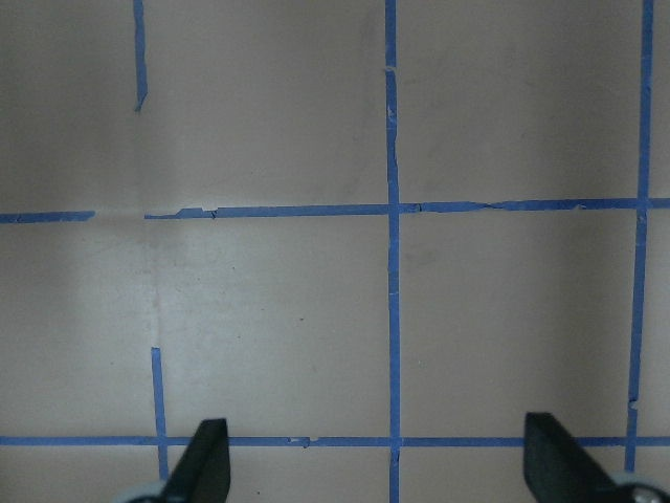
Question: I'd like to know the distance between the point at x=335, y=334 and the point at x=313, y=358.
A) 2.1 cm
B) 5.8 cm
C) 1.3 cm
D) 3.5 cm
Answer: D)

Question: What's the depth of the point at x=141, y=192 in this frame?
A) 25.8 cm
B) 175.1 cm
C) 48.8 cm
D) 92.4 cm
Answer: C)

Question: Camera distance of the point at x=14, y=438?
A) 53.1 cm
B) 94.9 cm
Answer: A)

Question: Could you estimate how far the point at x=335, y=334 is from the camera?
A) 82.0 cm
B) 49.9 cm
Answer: B)

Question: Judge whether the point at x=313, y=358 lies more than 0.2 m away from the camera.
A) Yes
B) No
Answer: A)

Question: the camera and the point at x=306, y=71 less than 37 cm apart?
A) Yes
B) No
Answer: B)

